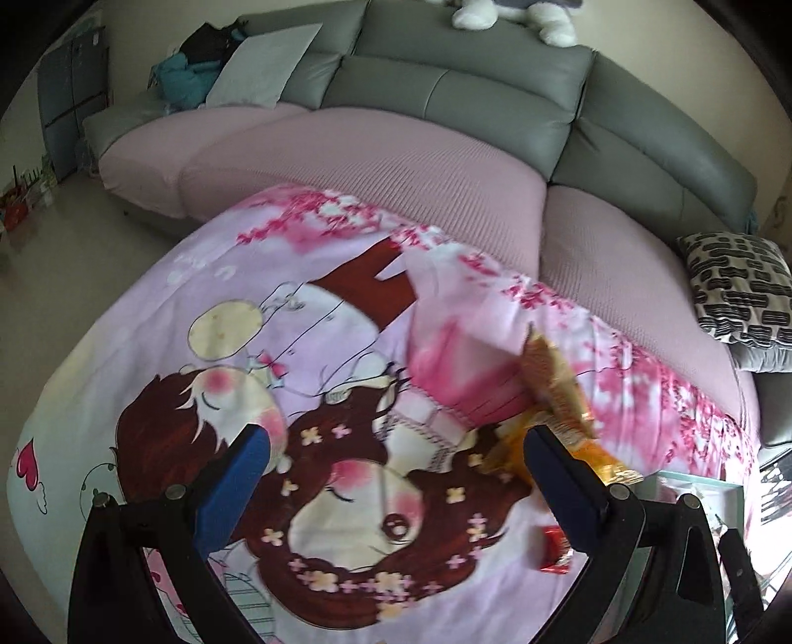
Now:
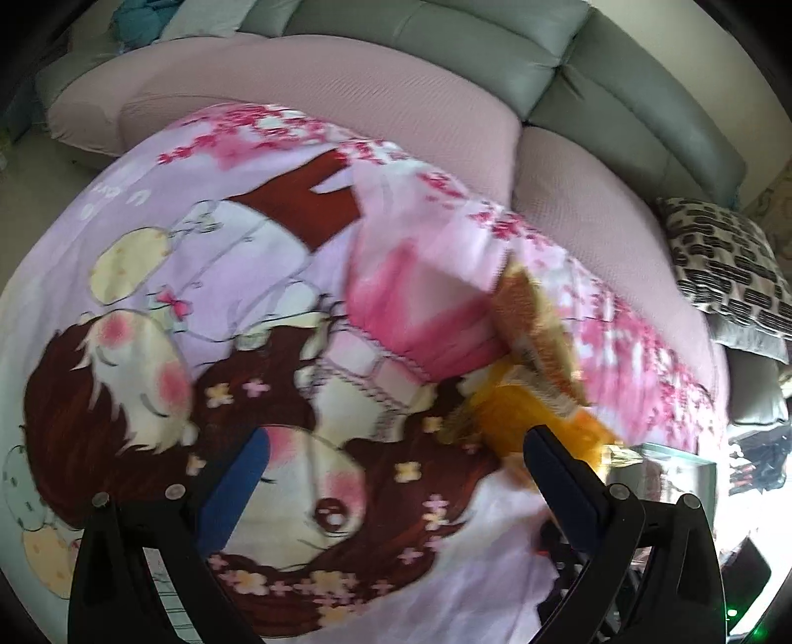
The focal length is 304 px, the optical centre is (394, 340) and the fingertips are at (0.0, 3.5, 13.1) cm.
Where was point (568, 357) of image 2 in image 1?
[578, 402]
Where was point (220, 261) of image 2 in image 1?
[308, 334]
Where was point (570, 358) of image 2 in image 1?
[580, 403]
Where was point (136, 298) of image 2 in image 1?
[238, 358]
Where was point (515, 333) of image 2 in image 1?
[538, 387]
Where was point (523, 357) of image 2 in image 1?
[545, 405]
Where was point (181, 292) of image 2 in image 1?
[278, 357]
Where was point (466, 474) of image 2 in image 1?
[502, 498]
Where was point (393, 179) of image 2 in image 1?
[439, 263]
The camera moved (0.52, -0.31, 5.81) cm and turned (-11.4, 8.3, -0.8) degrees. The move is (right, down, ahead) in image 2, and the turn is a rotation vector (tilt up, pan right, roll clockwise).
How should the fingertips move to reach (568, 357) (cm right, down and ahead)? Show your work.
In image 1: (578, 402)
Lens distortion: too large to triangulate
Depth by eye ≈ 15.5 cm
Right of the camera ≈ 10.0 cm
Down from the camera ≈ 1.0 cm
Offset = (right, down, depth) − fingertips = (10.0, 1.0, 15.5) − (0.0, 3.5, 13.1) = (10.0, -2.5, 2.4) cm
Between the fingers? no
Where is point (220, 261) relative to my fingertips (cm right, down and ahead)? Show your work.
In image 1: (308, 334)
Lens distortion: too large to triangulate
Depth by eye ≈ 16.0 cm
Right of the camera ≈ -10.7 cm
Down from the camera ≈ -4.9 cm
Offset = (right, down, depth) − fingertips = (-10.7, -4.9, 16.0) − (0.0, 3.5, 13.1) = (-10.7, -8.4, 2.9) cm
Between the fingers? no
